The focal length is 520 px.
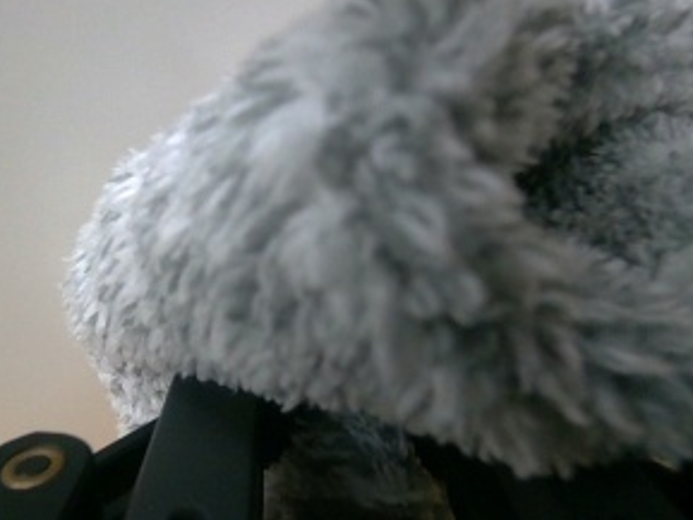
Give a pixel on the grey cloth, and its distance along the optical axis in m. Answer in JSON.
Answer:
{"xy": [447, 238], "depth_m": 0.061}

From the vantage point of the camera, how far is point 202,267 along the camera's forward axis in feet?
0.222

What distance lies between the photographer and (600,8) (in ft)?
0.235

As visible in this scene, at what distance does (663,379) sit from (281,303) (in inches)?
1.75

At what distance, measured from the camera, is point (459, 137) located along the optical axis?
2.45 inches

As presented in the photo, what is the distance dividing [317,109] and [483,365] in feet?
0.116

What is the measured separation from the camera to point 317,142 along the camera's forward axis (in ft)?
0.203

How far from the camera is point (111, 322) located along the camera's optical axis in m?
0.080

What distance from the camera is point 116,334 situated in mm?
80

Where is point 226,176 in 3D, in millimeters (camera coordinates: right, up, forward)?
(-16, 11, 66)

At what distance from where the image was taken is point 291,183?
63mm

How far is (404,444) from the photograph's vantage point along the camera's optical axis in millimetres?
78

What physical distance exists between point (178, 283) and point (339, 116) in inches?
1.24

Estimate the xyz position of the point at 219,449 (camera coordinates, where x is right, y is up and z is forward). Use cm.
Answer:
(-1.5, -2.2, 6.0)

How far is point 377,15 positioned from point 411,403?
4.6 centimetres
